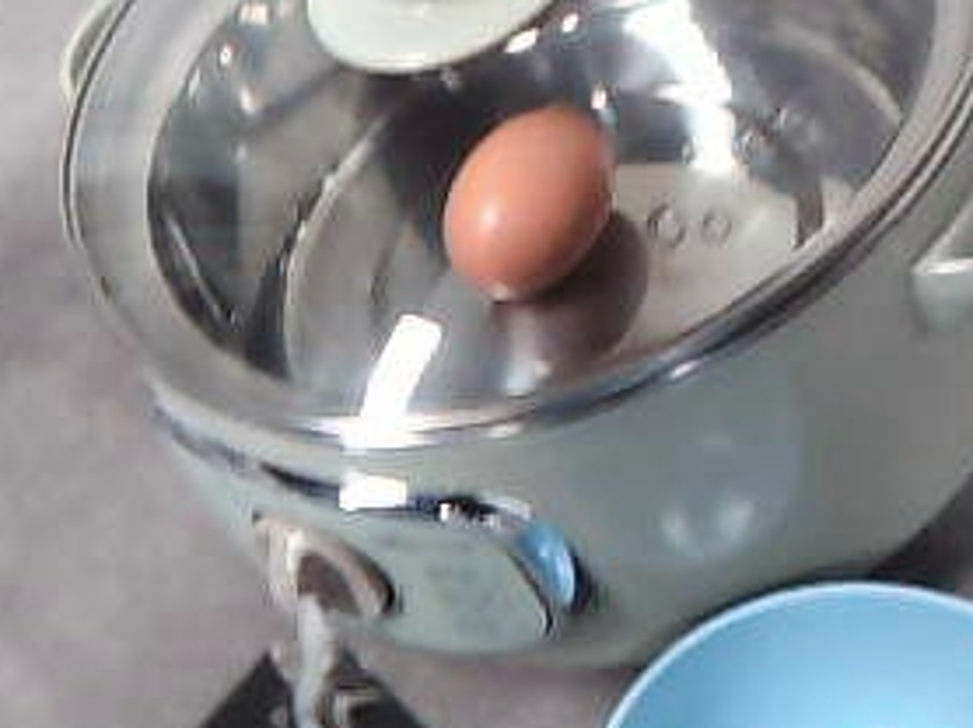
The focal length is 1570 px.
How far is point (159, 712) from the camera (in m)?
0.491
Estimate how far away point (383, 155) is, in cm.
51.1
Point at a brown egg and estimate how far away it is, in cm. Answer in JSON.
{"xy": [530, 204], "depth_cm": 42.8}
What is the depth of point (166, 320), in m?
0.404
